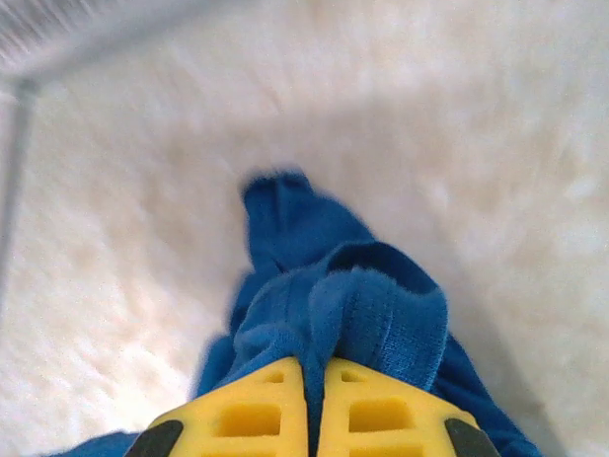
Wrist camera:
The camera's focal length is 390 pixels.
ok so point (188, 332) and point (342, 209), which one is further away from the camera in this shot
It's point (188, 332).
How far does the camera sit from point (126, 251)? Answer in centimetres.
44.7 centimetres or so.
Tell me the distance from the camera to point (62, 400). Answer in centimetres.
I'd estimate 47.5 centimetres.
Camera-to-point (52, 92) range? Answer in centimetres.
60.8 centimetres.
What is the depth value of point (520, 17)? Answer in centimetres.
The camera is 25.7 centimetres from point (520, 17).
Quick check: how far is point (62, 400) from point (52, 92)? Answer in centimetres.
45.9 centimetres
